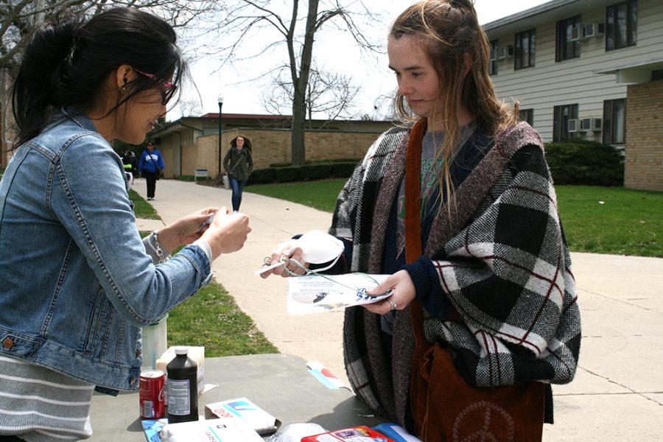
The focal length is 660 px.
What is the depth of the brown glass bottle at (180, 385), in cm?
239.5
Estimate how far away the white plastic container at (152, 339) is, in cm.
302.1
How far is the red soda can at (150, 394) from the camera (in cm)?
250.8
